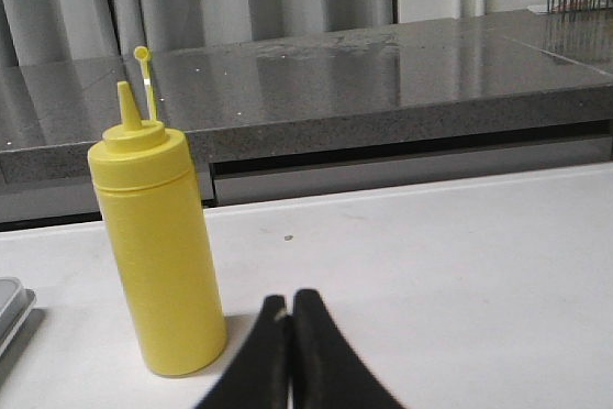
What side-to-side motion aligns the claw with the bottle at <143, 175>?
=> Roughly 3.5 in to the left for the bottle at <143, 175>.
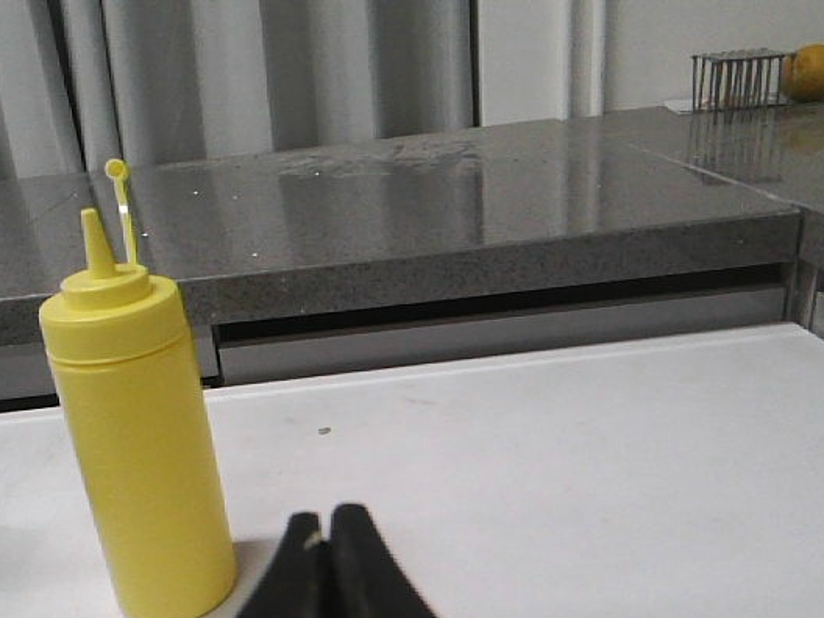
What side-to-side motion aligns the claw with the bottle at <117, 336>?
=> Roughly 3.5 in to the left for the bottle at <117, 336>.
